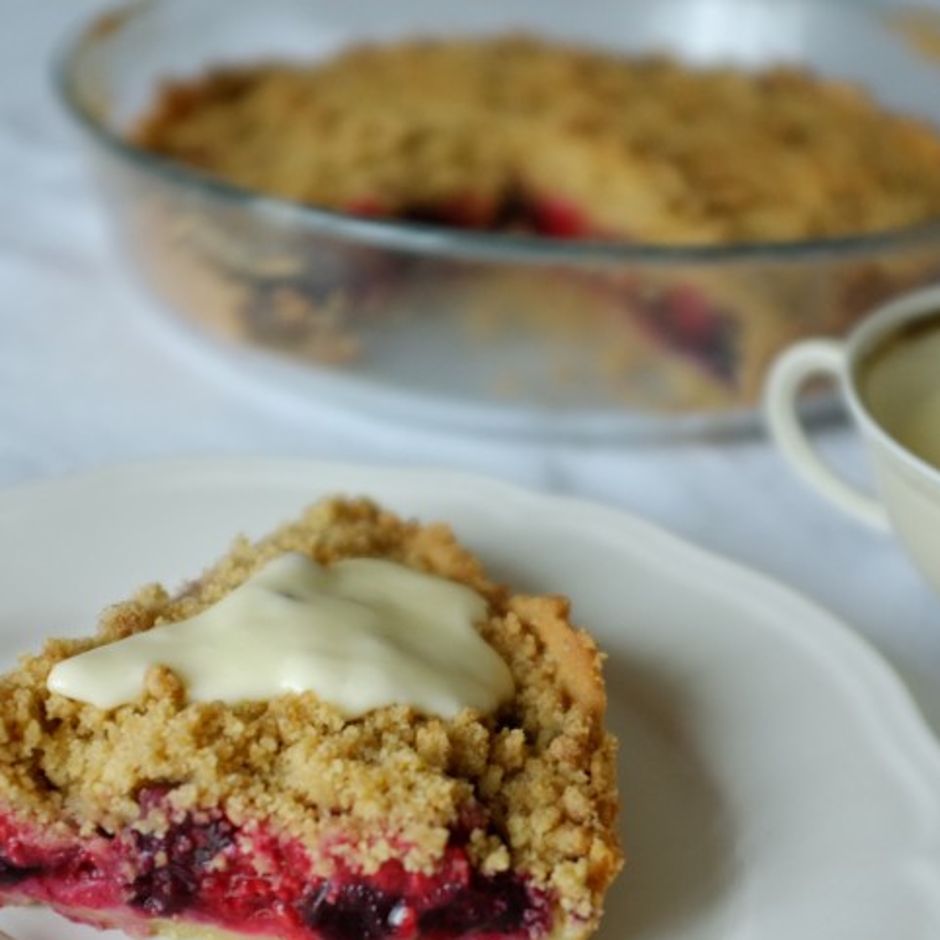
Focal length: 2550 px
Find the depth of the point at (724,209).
About 0.530 m.
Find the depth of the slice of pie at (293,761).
About 0.361 m.
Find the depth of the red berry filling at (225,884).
About 0.363 m.
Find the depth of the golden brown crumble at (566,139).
About 0.565 m.
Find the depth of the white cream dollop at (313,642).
About 0.374 m.
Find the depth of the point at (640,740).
About 0.402 m.
